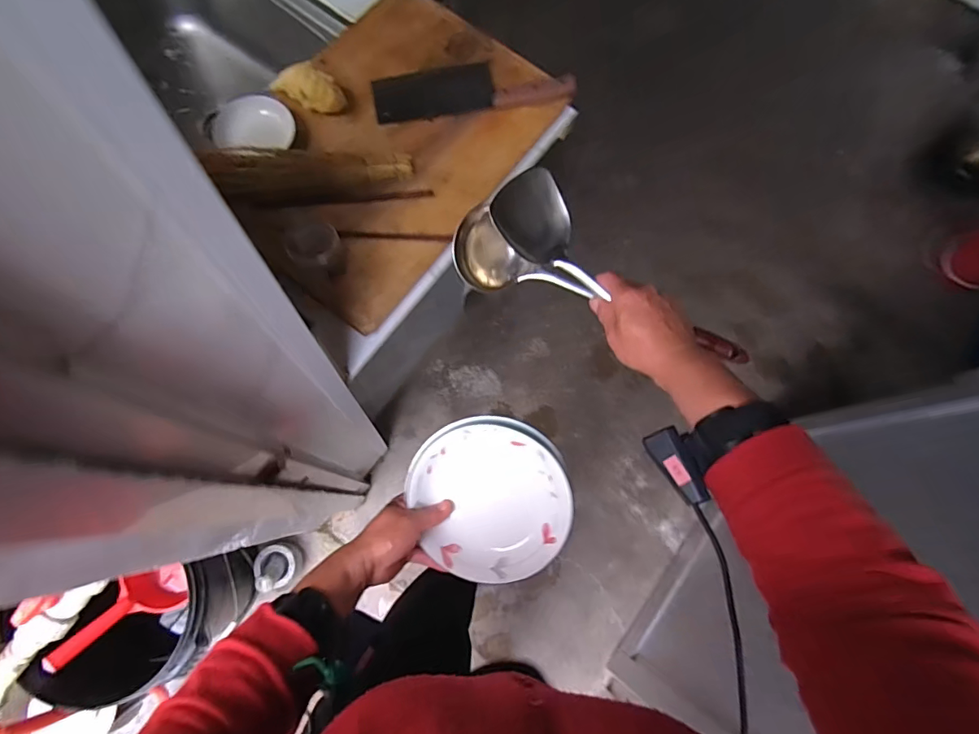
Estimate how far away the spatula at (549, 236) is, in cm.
54.1
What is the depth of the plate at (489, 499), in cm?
55.2
